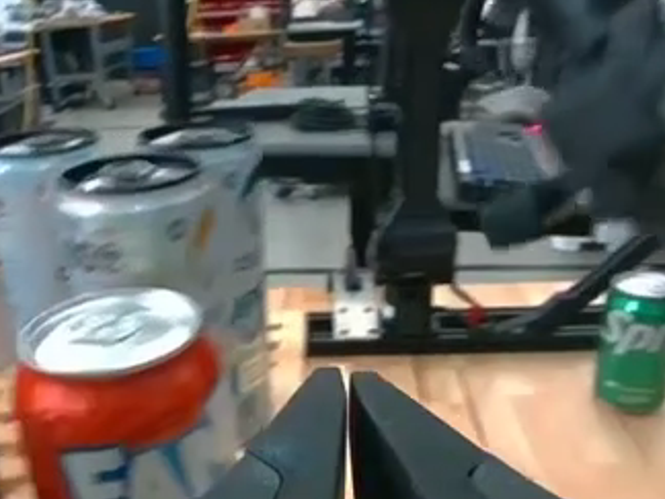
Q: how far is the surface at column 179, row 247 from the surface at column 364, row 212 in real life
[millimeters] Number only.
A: 841
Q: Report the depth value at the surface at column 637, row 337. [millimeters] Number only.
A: 601
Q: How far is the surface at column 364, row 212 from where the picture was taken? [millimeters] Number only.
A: 1066
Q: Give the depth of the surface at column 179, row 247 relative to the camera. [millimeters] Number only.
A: 234
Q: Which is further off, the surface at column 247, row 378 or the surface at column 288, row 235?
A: surface at column 288, row 235
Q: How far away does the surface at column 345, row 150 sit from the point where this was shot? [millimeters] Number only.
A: 1056
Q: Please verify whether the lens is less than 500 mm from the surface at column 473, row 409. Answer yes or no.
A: No
